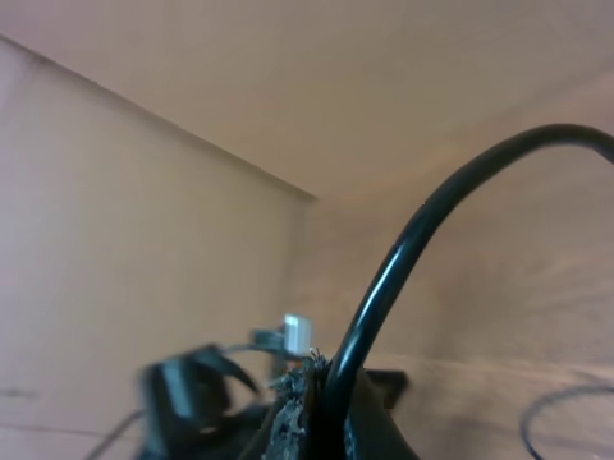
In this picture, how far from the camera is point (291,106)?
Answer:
The camera is 0.746 meters from point (291,106).
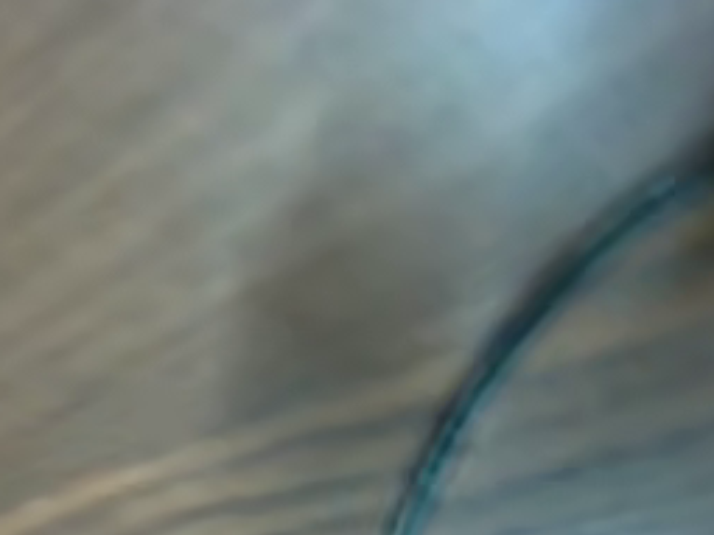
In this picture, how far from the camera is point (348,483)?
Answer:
The camera is 0.166 meters from point (348,483).
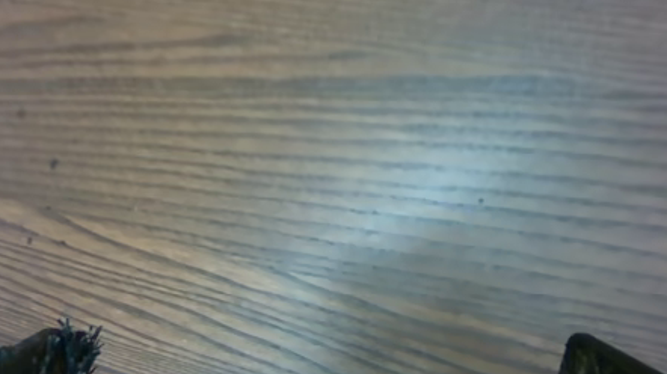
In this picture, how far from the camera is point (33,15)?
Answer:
The camera is 0.298 meters from point (33,15).
